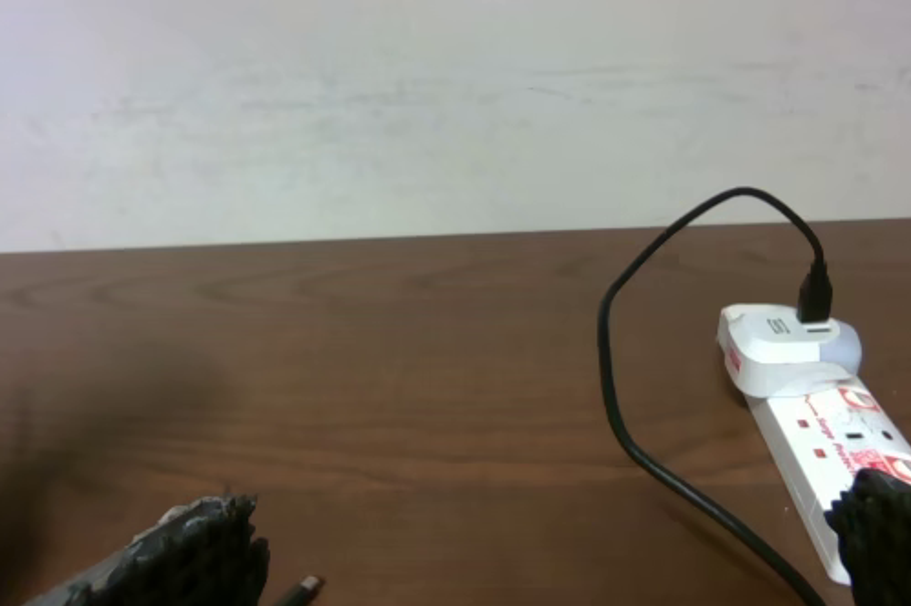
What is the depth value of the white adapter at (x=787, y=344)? 317 mm.
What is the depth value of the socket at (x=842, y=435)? 293 mm.
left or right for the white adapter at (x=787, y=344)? Right.
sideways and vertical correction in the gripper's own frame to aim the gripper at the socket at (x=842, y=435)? Right: 156 mm; down: 102 mm.
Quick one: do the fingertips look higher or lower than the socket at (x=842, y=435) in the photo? Lower.
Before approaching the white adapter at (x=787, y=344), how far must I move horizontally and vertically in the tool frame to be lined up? Right: 138 mm; down: 71 mm.
